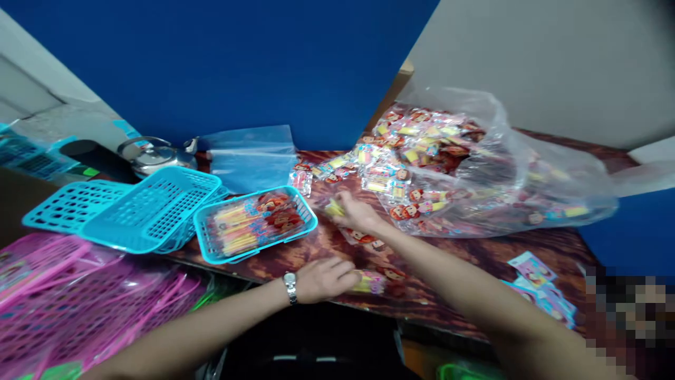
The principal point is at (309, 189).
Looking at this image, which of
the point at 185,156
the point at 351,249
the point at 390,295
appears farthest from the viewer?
the point at 185,156

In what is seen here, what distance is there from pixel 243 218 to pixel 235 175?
9.00 inches

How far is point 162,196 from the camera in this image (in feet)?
1.213

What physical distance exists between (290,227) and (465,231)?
1.506ft

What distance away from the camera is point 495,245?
17.72 inches

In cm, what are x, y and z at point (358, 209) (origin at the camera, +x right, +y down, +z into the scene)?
(9.7, 5.4, 33.1)

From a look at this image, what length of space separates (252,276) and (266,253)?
2.38 inches

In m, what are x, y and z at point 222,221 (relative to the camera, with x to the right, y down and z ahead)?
(-0.154, 0.076, 0.294)

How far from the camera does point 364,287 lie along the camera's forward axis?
0.300m

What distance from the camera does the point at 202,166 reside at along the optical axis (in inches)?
18.63

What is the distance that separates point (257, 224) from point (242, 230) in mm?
29

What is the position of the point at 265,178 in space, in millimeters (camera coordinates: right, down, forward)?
(-127, -37, 478)

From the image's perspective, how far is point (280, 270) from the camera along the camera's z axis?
0.347 metres

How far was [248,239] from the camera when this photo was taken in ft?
0.933

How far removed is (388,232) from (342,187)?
239 mm

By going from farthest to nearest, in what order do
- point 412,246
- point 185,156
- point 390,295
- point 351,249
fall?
point 185,156, point 351,249, point 390,295, point 412,246

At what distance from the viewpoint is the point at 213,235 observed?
283mm

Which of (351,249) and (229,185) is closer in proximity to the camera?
(351,249)

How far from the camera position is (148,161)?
1.225 feet

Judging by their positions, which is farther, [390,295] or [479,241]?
[479,241]

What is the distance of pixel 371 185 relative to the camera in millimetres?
506

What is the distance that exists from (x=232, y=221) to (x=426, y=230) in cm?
47.2

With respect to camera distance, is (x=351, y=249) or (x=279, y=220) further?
(x=351, y=249)
